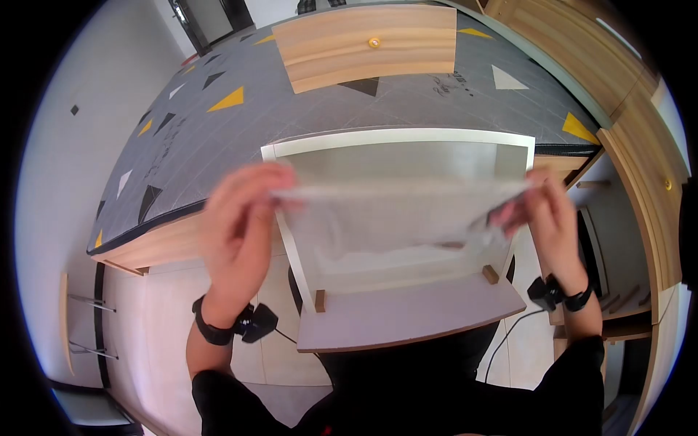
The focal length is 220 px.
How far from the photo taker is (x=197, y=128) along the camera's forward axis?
18.20 inches

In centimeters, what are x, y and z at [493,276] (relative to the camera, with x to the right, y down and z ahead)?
(25.6, 7.9, 35.6)

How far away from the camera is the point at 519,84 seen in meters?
0.369

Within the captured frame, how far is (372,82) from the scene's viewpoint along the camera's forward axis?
0.415 meters

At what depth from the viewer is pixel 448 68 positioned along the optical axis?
398 mm

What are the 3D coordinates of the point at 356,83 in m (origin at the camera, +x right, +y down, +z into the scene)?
(-0.001, -0.336, 0.420)

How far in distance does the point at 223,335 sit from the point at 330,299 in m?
0.205

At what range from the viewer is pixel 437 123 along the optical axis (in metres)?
0.336

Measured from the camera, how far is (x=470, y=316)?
31.2 centimetres

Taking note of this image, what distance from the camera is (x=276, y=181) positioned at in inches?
5.48

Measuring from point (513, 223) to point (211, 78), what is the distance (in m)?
1.095

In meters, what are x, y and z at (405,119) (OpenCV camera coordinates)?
(0.085, -0.199, 0.345)

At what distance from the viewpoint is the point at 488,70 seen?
0.400m

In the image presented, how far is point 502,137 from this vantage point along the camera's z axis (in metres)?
0.226
